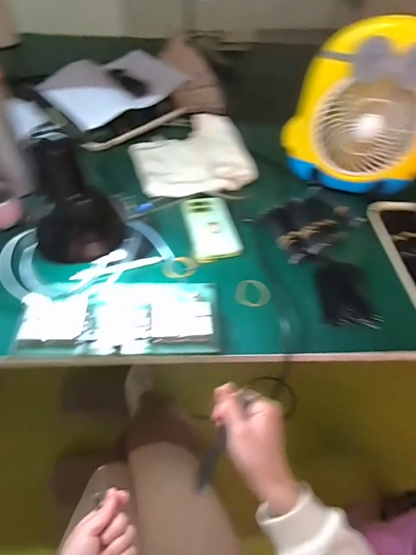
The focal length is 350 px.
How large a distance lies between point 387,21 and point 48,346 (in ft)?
2.258

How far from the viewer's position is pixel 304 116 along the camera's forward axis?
26.10 inches

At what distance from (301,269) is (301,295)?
0.051 meters

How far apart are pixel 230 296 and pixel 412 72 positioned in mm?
467

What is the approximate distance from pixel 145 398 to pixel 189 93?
0.855m

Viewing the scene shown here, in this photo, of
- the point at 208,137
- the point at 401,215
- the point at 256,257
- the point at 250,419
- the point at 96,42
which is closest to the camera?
the point at 250,419

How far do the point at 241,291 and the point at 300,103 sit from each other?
382mm

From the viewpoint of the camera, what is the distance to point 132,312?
491 mm

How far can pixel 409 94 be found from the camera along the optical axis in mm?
591

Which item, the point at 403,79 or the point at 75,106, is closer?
the point at 403,79

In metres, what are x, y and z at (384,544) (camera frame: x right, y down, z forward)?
(0.322, 0.488, 0.629)

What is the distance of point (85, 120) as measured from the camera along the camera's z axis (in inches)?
32.23

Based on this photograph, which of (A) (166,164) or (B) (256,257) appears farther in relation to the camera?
(A) (166,164)

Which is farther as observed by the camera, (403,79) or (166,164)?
(166,164)

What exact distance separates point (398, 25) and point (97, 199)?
53.2cm

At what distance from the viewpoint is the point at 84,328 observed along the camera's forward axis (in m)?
0.463

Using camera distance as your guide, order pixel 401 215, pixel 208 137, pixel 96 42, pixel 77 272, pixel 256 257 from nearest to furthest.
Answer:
pixel 77 272, pixel 256 257, pixel 401 215, pixel 208 137, pixel 96 42

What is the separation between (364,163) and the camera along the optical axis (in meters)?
0.679

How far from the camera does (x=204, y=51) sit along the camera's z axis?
105.9 centimetres

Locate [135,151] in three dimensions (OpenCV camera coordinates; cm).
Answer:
(-16.0, -27.6, 76.0)

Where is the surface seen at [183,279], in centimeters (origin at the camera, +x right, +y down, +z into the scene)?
(-4.0, 0.5, 55.7)

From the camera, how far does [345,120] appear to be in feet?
2.105

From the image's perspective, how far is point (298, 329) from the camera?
1.708 feet
